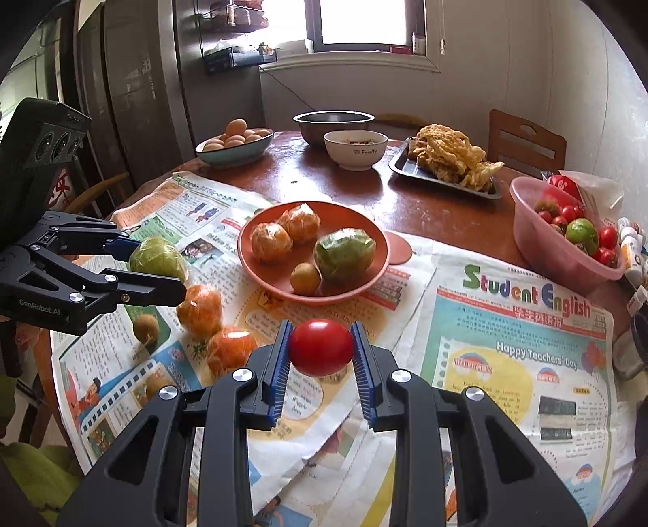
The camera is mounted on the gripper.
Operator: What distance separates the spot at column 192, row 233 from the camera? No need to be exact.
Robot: The spot at column 192, row 233 lies at roughly 30 cm from the camera.
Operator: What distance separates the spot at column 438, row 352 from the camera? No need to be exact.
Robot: The spot at column 438, row 352 lies at roughly 17 cm from the camera.
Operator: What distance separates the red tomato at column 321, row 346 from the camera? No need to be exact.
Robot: The red tomato at column 321, row 346 lies at roughly 10 cm from the camera.
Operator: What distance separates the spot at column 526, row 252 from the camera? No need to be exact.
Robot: The spot at column 526, row 252 lies at roughly 23 cm from the camera.
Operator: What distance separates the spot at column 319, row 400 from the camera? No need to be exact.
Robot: The spot at column 319, row 400 lies at roughly 15 cm from the camera.
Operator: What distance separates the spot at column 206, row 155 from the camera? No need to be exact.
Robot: The spot at column 206, row 155 lies at roughly 44 cm from the camera.
